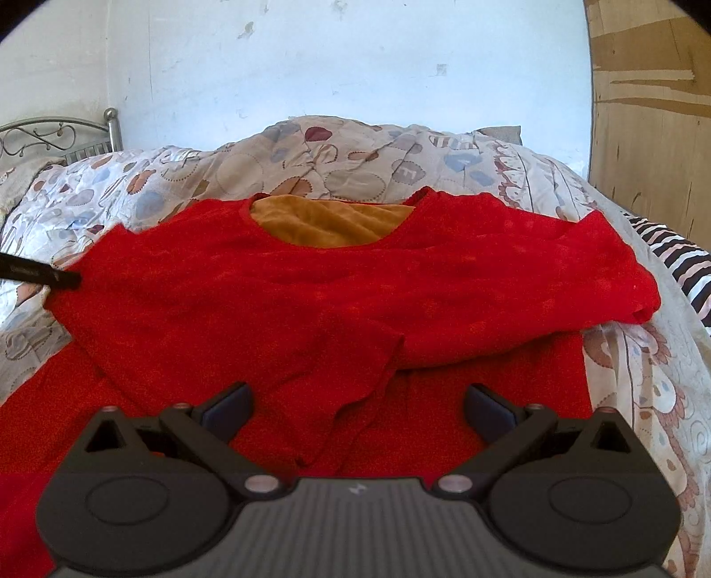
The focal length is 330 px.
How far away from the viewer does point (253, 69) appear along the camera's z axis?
3.463 feet

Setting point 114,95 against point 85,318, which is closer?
point 85,318

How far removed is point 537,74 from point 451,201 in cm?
112.5

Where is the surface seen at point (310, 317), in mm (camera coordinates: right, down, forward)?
(-24, 4, 163)

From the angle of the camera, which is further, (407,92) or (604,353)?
(407,92)

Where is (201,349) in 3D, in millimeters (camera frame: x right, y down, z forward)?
(-79, 20, 152)

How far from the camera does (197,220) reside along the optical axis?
280 mm

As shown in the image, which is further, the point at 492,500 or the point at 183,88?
the point at 183,88

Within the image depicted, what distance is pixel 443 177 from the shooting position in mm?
377

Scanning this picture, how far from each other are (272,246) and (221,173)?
268mm

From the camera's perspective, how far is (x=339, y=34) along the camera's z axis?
93.2 centimetres

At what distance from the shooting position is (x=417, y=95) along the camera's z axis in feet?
3.368

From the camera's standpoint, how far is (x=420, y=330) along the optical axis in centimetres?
15.8

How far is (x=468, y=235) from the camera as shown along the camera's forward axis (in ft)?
0.770

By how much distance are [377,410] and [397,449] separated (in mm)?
19

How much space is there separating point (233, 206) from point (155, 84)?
1571 millimetres

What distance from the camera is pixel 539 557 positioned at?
34 mm
